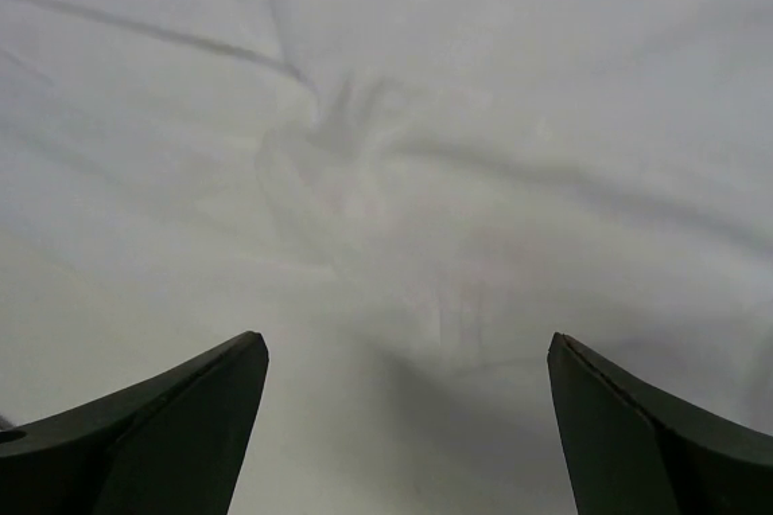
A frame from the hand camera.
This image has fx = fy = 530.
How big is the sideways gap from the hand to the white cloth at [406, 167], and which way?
left 0.3 centimeters
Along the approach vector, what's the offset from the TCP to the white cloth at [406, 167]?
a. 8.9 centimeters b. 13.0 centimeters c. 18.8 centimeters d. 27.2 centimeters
a
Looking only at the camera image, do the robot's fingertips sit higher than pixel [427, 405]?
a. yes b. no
a
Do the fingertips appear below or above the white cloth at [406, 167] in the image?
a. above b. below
b
